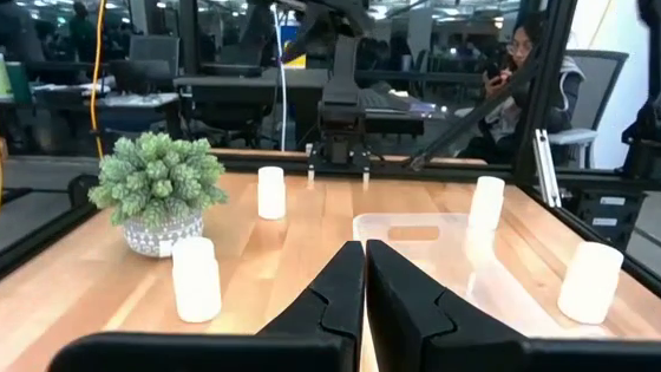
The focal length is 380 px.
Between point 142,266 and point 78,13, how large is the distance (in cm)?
391.9

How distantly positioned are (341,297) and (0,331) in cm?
41.4

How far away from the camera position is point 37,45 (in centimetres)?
338.9

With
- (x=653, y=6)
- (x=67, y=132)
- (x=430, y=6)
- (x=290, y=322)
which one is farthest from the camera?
(x=67, y=132)

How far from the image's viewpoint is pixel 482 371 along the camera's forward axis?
0.041 metres

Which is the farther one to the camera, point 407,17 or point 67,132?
point 67,132

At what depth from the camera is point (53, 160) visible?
3945 millimetres

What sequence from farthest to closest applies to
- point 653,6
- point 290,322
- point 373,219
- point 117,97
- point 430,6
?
point 430,6 > point 117,97 > point 653,6 > point 373,219 > point 290,322

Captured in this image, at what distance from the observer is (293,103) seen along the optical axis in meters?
1.165

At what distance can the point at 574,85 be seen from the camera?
1432 millimetres

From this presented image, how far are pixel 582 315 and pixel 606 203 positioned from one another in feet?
1.608

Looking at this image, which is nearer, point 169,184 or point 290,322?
point 290,322

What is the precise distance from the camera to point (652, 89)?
723mm

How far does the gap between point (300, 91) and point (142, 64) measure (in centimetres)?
171.3

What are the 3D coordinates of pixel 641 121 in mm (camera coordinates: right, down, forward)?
(600, -125, 750)

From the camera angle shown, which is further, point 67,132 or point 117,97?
point 67,132

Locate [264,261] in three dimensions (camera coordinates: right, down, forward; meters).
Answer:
(-0.082, 0.094, 0.470)

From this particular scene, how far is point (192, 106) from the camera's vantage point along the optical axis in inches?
46.90

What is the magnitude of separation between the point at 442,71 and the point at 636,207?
2.988 meters

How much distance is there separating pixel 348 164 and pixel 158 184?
0.439 metres

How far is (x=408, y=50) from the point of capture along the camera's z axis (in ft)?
11.369

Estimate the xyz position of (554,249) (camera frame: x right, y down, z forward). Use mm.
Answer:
(307, 88, 529)

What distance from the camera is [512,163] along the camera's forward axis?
78.0 centimetres
